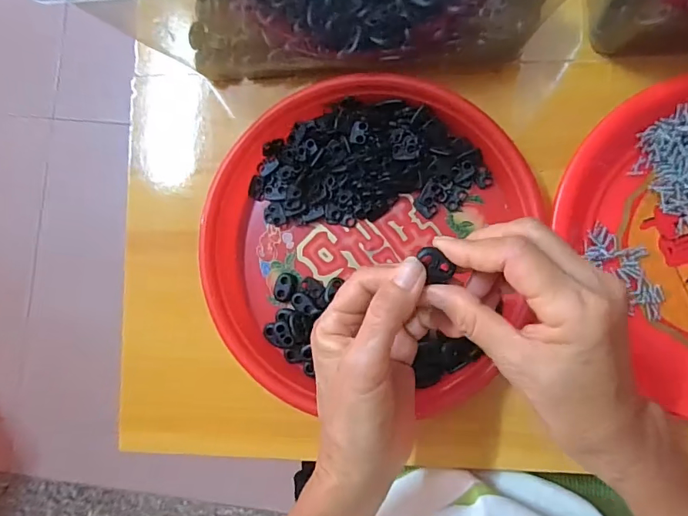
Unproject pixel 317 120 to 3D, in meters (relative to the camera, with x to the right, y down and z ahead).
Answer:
(-0.019, -0.103, 0.346)

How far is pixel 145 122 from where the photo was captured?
0.398m

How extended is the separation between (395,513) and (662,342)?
22.7 centimetres

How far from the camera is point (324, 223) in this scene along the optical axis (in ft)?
1.151

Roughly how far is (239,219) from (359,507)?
0.715ft

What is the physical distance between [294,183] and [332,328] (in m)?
0.134

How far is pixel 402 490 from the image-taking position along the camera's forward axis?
1.122ft

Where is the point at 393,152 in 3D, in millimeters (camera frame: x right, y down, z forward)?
(36, -77, 330)

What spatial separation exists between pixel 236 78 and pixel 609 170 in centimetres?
29.3

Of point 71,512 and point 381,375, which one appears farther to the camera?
point 71,512

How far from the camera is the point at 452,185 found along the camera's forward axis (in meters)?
0.331

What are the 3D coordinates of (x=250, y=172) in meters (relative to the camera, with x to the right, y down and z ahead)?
(-0.070, -0.065, 0.355)

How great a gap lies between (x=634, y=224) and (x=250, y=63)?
314 millimetres

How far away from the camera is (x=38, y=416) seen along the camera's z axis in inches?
39.23

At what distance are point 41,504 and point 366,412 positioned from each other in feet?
3.459

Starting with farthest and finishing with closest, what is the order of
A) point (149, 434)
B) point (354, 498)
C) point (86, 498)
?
point (86, 498), point (149, 434), point (354, 498)

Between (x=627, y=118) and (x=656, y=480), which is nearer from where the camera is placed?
(x=656, y=480)

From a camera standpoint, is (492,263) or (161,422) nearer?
(492,263)

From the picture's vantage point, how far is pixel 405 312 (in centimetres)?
23.2

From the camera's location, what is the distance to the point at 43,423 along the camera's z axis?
0.997 m

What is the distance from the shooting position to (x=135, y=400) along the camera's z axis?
1.289 feet

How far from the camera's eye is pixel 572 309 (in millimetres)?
192

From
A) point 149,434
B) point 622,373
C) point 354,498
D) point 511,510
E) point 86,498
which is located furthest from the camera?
point 86,498
